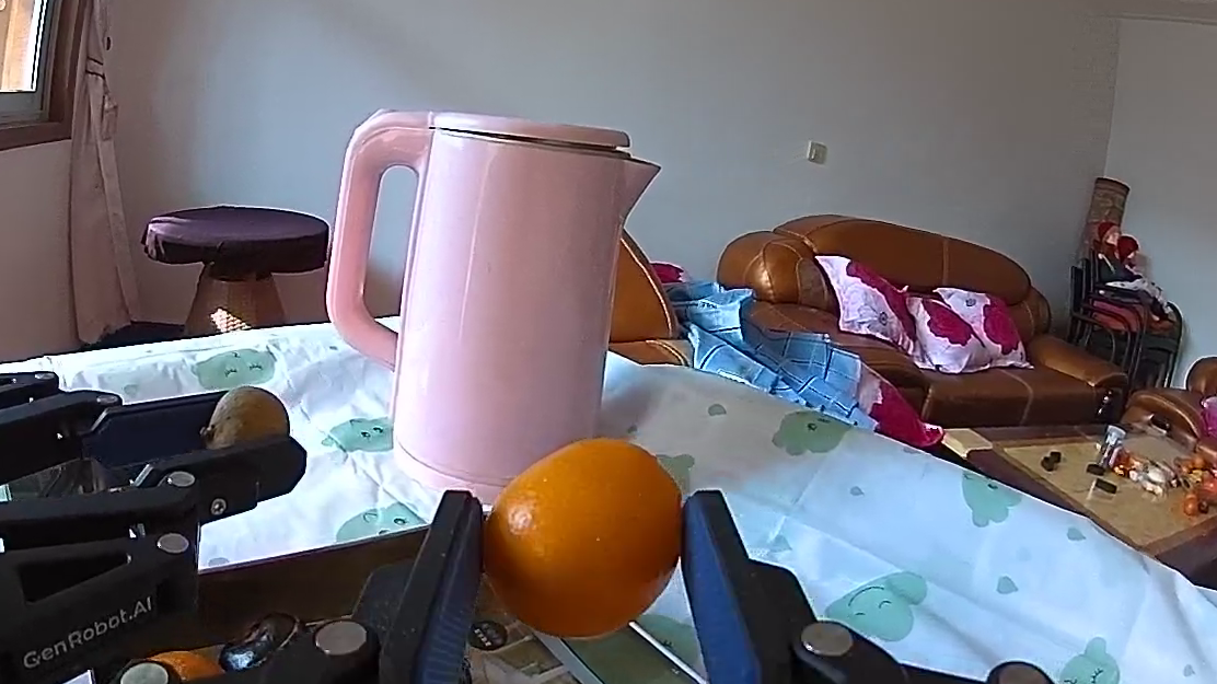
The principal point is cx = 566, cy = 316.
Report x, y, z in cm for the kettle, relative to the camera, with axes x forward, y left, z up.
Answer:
38.6, 4.9, -1.1
